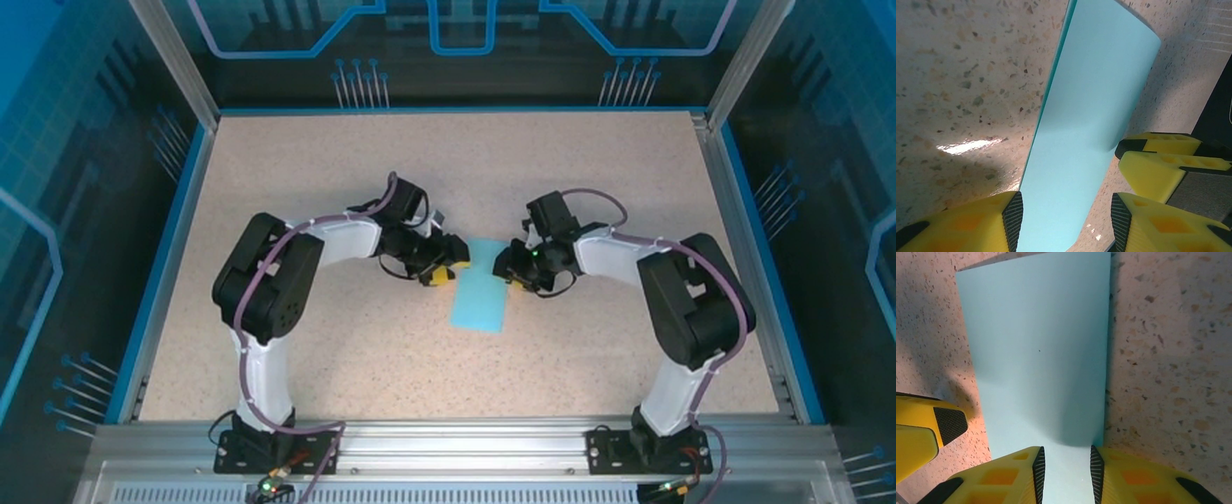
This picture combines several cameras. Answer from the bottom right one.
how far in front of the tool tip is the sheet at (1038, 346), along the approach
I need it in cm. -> 2.7 centimeters more.
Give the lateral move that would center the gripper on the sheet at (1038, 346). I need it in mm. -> 14 millimeters to the left, more or less.
